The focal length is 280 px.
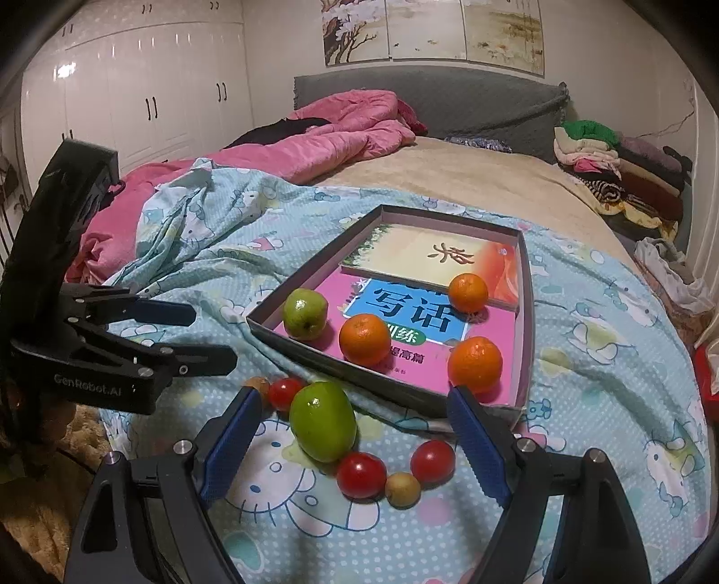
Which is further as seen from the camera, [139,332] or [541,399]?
[139,332]

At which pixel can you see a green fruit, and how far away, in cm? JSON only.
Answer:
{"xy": [304, 313], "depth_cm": 21.7}

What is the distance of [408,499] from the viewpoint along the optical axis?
13.7cm

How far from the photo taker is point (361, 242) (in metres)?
0.357

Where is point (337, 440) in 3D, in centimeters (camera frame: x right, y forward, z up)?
(-1.2, 15.6, -7.7)

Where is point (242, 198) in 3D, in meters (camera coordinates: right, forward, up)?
(-0.218, 0.462, 0.222)

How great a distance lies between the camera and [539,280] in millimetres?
293

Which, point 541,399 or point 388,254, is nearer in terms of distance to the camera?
point 541,399

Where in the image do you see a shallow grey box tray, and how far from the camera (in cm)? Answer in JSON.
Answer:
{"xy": [525, 314], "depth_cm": 22.0}

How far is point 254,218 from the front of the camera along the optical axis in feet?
1.603

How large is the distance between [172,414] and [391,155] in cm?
116.1

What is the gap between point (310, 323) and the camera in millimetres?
216

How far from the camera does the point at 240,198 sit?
460 millimetres

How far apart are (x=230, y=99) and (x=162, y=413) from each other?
2.957m

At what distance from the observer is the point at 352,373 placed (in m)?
0.186

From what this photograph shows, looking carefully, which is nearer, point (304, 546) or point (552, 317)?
point (304, 546)

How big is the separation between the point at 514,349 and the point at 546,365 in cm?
3.4

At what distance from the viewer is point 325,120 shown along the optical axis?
4.172 ft

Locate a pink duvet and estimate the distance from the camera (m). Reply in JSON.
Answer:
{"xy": [314, 139], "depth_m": 0.745}

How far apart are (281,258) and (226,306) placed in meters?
0.102
